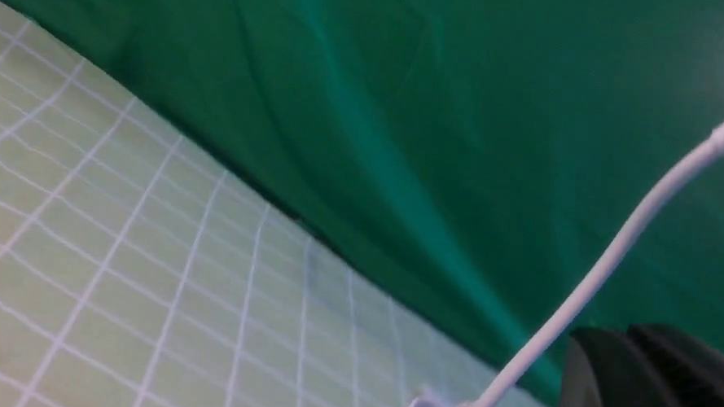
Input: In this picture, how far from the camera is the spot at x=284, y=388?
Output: The camera is 45.4 centimetres from the spot at x=284, y=388.
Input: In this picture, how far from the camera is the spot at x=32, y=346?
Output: The camera is 34.0 centimetres from the spot at x=32, y=346.
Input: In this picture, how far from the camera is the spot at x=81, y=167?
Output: The camera is 50.3 centimetres from the spot at x=81, y=167.
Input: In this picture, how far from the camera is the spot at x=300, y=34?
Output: The camera is 62.5 centimetres from the spot at x=300, y=34.
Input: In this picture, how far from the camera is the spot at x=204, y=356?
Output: The camera is 42.3 centimetres from the spot at x=204, y=356.
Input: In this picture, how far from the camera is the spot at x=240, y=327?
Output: The camera is 47.5 centimetres from the spot at x=240, y=327.
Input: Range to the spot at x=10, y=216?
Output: Roughly 40.7 centimetres.
